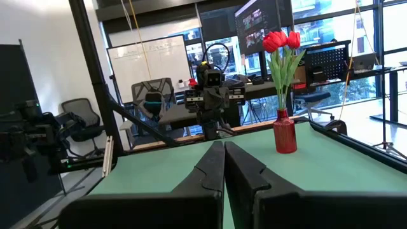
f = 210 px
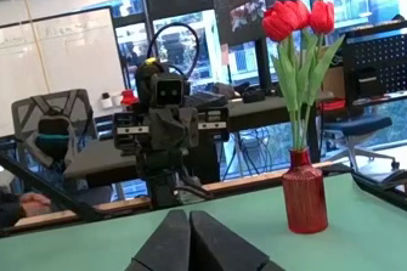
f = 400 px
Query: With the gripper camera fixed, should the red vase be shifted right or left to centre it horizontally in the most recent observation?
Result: Left
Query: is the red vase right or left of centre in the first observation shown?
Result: Right
